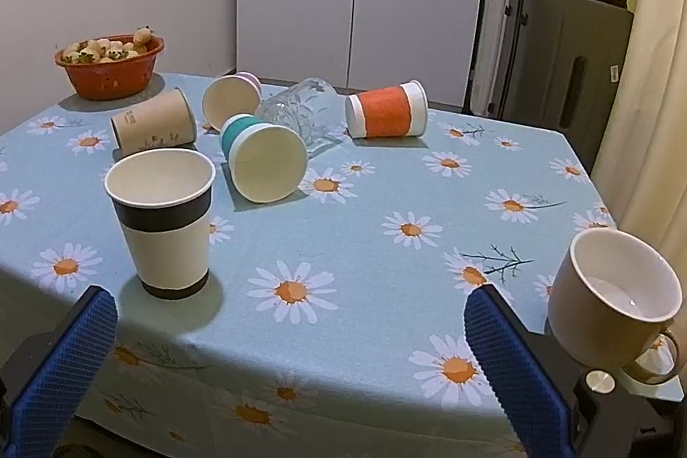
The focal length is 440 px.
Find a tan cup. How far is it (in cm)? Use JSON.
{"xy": [160, 121], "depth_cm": 46.9}
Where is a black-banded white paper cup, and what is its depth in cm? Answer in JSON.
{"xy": [160, 189], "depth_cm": 29.5}
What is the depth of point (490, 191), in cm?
44.6
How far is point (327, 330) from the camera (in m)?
0.282
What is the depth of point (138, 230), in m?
0.264
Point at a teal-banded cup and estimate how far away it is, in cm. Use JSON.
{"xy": [266, 157], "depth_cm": 39.7}
